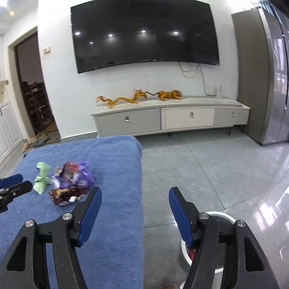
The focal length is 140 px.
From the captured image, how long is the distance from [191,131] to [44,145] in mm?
2059

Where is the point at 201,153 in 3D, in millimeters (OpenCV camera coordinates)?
(544, 72, 1215)

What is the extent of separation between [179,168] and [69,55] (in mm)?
1567

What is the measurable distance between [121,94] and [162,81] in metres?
0.463

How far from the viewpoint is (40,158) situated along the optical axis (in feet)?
1.571

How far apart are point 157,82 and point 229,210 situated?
1.340 meters

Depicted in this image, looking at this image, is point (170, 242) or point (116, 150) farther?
point (170, 242)

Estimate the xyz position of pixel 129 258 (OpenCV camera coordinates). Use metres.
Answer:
(-0.023, 0.200, 0.176)

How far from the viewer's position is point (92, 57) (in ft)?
3.546

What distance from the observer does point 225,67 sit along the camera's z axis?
1.308m

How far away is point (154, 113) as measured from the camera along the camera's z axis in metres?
1.244

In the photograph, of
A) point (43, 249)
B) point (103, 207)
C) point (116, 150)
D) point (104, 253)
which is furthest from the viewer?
point (116, 150)

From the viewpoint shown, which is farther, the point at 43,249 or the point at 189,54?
the point at 189,54

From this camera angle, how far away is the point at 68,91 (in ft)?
4.199

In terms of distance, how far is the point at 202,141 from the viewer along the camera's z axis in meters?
1.371

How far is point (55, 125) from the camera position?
2405 mm

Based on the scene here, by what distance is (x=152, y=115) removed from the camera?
4.107 feet
